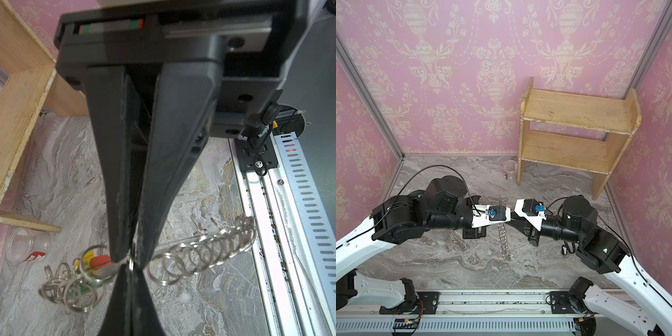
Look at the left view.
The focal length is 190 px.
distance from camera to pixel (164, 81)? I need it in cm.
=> 7.0 centimetres
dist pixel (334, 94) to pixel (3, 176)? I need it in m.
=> 0.736 metres
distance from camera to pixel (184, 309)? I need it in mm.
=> 394 millimetres
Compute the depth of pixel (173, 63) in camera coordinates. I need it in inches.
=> 2.7 inches
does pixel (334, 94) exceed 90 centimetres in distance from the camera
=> No
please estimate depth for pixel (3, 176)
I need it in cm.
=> 34.5 centimetres
